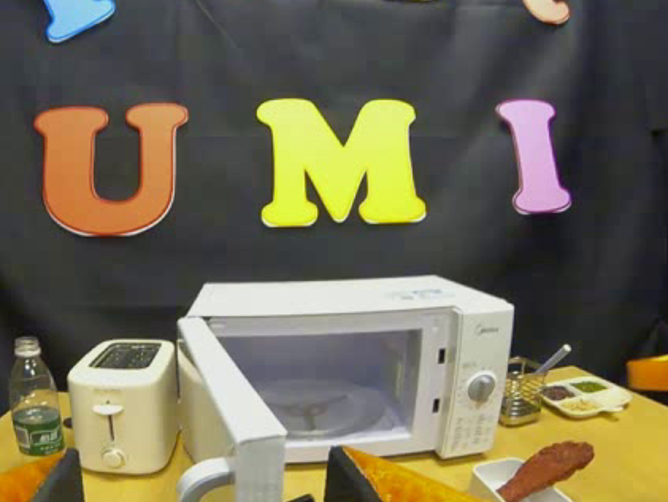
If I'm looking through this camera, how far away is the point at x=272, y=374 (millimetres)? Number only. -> 674
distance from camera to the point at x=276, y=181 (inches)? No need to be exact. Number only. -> 38
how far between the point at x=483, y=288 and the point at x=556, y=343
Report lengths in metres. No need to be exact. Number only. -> 0.25
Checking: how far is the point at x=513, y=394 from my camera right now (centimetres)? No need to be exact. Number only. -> 73
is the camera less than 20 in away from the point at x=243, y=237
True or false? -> false
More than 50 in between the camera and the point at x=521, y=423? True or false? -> false
